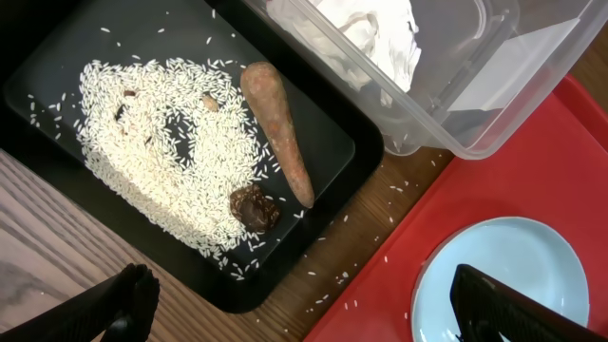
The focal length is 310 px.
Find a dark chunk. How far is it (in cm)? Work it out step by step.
Pixel: (254, 209)
Opposite edges: (236, 190), (270, 228)
Span in the image = √((270 - 236)² + (228 - 190)²) = 51 px
Real span ≈ 4.2 cm
Distance from the camera = focal length · real span / span in the image = 310 · 4.2 / 51 = 25.5 cm
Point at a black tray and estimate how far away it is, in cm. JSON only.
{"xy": [338, 136], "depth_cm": 27.7}
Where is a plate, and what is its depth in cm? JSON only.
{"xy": [511, 247], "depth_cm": 31.0}
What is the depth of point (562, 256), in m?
0.32
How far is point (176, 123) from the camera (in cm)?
25.5
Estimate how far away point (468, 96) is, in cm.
25.1
